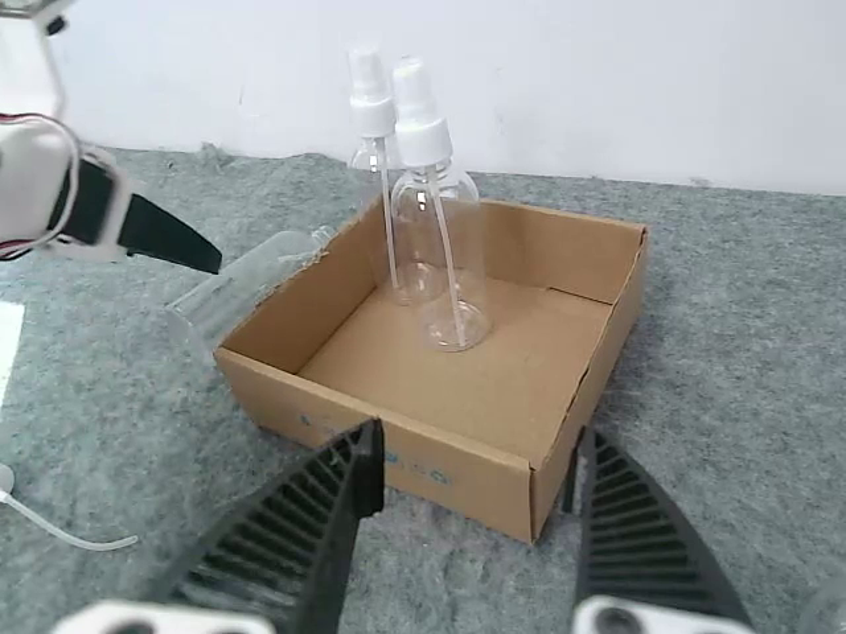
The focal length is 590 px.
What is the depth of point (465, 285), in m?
0.396
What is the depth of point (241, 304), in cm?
38.8
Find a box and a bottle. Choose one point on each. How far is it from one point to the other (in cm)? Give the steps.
Box: pixel (483, 422), depth ≈ 36.5 cm
Bottle: pixel (439, 221), depth ≈ 35.0 cm
Gap across the image ≈ 12.4 cm
Depth gap = 36.5 - 35.0 = 1.5 cm
Straight-line distance = √(gap across the image² + depth gap²) = √(12.4² + 1.5²) = 12.5 cm
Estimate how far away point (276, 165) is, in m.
0.648
